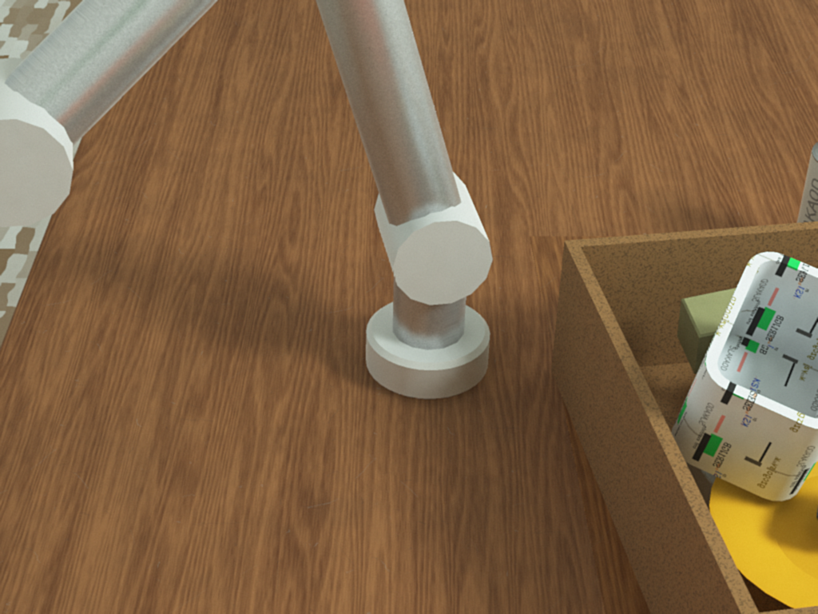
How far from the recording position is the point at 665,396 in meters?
1.139

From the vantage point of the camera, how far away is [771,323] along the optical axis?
1.016m

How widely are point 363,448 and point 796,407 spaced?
1.004 ft

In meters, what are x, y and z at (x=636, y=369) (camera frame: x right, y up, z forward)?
(0.147, -0.041, 0.973)

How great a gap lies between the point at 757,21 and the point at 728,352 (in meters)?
0.785

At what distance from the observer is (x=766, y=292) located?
3.273ft

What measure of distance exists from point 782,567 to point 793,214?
0.519 m

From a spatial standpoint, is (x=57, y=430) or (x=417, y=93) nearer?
(x=417, y=93)

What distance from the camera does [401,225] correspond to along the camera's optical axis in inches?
41.98

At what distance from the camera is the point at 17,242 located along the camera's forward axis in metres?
2.756

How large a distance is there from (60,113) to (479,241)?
322 millimetres

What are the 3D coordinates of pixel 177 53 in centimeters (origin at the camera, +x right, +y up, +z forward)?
(-24.7, 27.1, 160.2)

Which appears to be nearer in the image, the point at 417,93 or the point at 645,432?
the point at 645,432

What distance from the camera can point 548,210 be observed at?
4.462 ft

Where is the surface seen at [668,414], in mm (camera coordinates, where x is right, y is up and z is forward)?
(194, -80, 1121)

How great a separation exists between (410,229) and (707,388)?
25.0 centimetres

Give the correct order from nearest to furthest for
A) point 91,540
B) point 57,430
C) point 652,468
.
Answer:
point 652,468 < point 91,540 < point 57,430

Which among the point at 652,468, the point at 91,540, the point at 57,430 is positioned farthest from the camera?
the point at 57,430

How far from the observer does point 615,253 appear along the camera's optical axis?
43.31 inches

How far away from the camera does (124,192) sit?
1368mm

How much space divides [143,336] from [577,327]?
0.350 m

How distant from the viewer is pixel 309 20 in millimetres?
1677

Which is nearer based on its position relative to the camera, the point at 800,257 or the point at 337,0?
the point at 337,0
